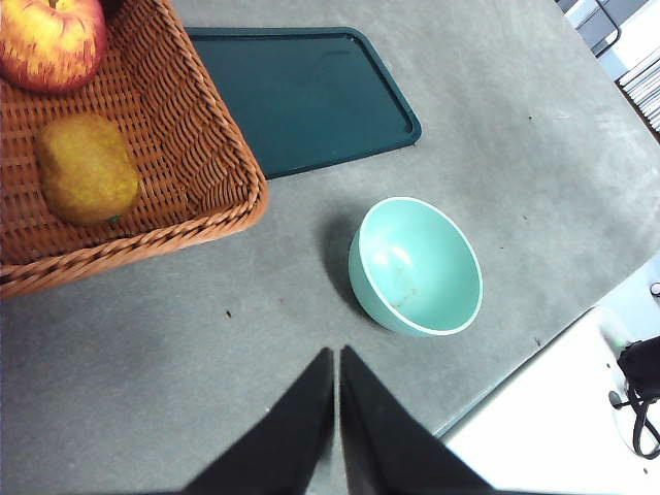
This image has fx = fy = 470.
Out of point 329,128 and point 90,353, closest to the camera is point 90,353.
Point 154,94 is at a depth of 36.0 cm.
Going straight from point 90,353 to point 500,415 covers 33.0 cm.
